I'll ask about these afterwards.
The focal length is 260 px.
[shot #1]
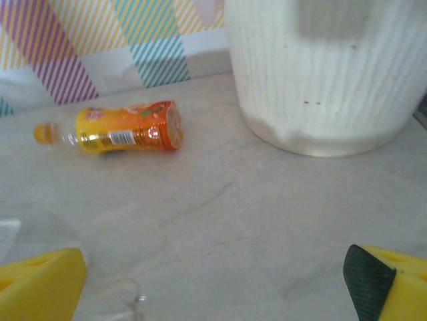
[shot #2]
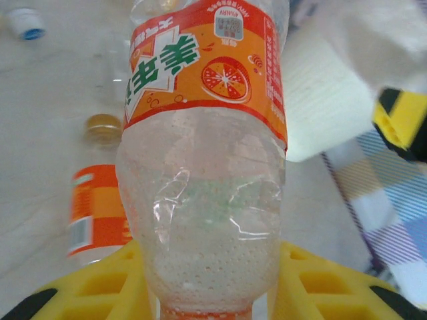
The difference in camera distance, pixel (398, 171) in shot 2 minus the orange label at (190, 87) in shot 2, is 547 mm.
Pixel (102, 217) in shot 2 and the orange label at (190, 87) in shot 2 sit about 177 mm from each other.
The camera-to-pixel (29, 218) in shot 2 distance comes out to 231 mm.
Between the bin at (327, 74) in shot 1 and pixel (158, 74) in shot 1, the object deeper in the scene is pixel (158, 74) in shot 1.
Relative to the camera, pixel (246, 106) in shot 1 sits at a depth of 318 mm.
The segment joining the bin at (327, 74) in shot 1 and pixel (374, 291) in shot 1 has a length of 186 mm.
